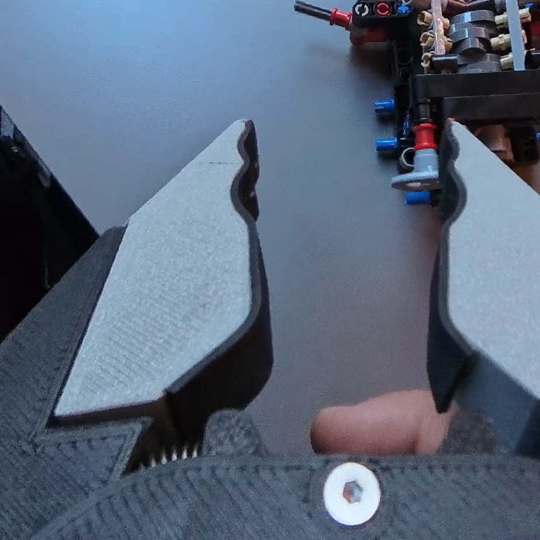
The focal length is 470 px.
Please tell me the depth of the surface at x=453, y=110 as seen from the camera. (in inches)

5.6 inches

Please tell me the depth of the surface at x=148, y=190 as seen from the camera. (in inches)

7.8 inches

Please tell me the depth of the surface at x=313, y=253 as seen from the camera. (in inches)

7.4 inches

